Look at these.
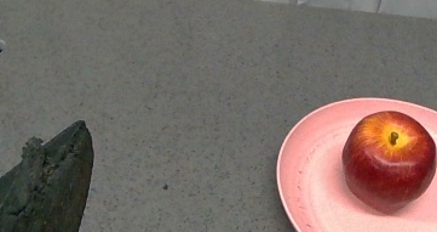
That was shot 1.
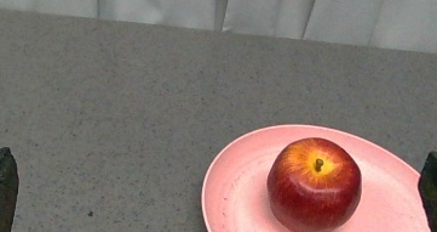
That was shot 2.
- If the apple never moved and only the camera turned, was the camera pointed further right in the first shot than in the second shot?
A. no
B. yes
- A
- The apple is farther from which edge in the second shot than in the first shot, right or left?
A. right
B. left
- A
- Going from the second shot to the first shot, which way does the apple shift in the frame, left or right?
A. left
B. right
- B
